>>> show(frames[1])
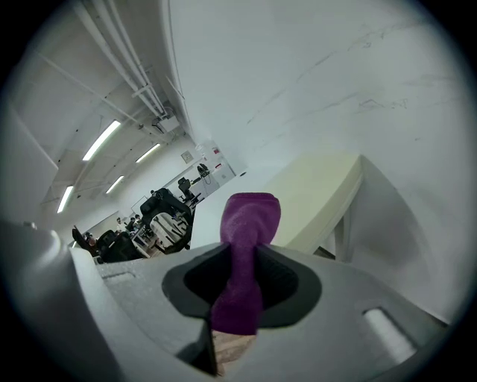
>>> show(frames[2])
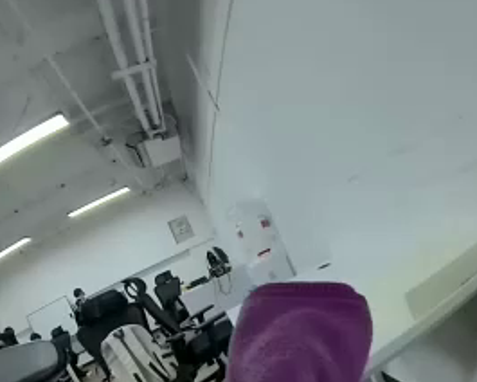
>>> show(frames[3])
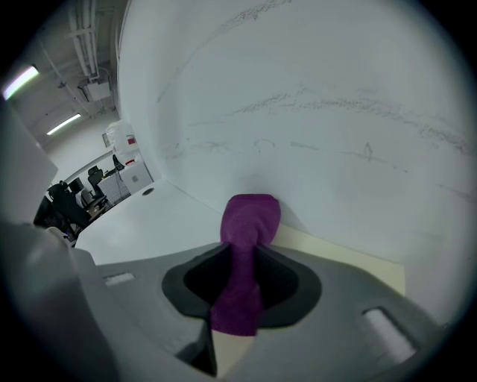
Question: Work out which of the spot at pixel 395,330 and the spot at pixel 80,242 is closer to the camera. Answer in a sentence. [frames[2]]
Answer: The spot at pixel 395,330 is the nearer one.

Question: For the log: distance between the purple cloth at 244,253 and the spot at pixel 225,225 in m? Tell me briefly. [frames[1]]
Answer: Looks like 0.04 metres.

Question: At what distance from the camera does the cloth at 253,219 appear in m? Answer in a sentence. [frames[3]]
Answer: I'd say 0.12 metres.

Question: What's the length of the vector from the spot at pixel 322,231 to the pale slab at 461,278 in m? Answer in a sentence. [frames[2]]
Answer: I'd say 0.95 metres.

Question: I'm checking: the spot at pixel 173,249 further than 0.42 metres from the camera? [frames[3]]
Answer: no

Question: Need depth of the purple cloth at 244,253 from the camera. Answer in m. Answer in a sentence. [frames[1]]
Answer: The depth is 0.10 metres.

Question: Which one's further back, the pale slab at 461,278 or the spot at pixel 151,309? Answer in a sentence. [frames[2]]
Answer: The spot at pixel 151,309 is the farther one.

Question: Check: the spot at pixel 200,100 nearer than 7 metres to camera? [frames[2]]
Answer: yes

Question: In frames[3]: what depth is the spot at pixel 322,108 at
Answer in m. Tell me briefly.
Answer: About 0.07 metres.

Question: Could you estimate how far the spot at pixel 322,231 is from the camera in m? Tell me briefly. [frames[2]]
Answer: 1.36 metres from the camera.

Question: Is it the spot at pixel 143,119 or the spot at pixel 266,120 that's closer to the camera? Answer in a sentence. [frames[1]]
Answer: The spot at pixel 266,120 is closer to the camera.

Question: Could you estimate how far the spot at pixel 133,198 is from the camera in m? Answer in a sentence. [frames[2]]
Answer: The depth is 5.42 metres.

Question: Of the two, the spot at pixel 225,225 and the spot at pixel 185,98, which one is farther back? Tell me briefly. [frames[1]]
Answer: The spot at pixel 185,98, by depth.

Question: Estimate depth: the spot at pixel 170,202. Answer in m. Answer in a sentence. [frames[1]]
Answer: I'd estimate 1.59 metres.

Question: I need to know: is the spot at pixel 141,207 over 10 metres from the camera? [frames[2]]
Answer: no

